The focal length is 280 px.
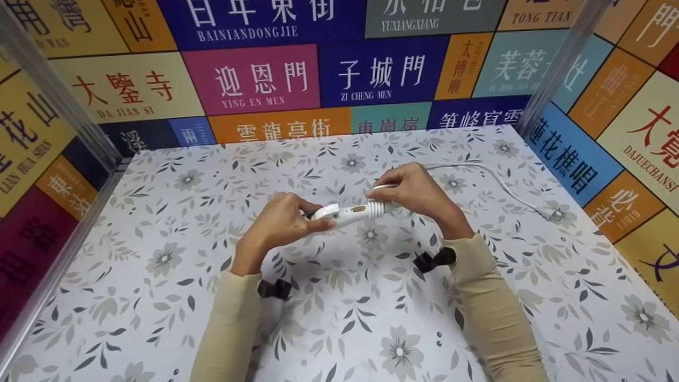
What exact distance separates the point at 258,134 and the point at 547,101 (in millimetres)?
816

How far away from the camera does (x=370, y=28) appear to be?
62.2 cm

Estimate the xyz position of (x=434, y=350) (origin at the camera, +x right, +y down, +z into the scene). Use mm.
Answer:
(164, 249, 449)

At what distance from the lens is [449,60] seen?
69.8 centimetres

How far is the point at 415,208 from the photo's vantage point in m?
0.420

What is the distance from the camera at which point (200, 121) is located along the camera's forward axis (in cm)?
76.9

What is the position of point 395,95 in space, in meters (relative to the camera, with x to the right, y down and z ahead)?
(0.169, -0.270, 0.759)

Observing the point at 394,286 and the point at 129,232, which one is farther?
the point at 129,232

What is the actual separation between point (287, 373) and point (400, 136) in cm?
64.8

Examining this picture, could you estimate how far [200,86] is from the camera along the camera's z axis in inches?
27.38

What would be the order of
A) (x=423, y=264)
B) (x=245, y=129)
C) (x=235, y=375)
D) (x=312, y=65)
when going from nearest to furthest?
1. (x=235, y=375)
2. (x=423, y=264)
3. (x=312, y=65)
4. (x=245, y=129)

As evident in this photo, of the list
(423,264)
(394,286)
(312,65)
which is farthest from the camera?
(312,65)

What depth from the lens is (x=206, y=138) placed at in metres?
0.809

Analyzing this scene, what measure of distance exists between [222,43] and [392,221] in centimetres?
54.8

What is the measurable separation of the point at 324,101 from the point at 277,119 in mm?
143

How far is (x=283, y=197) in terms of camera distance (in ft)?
1.393

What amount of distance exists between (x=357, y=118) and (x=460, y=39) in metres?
0.307

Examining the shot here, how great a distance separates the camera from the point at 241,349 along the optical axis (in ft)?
1.239

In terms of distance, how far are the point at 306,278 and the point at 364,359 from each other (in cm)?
16.9

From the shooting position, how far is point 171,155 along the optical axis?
792mm

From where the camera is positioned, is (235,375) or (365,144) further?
(365,144)

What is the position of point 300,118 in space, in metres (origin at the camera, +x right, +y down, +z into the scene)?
(-0.089, -0.217, 0.784)

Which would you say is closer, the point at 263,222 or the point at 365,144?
the point at 263,222
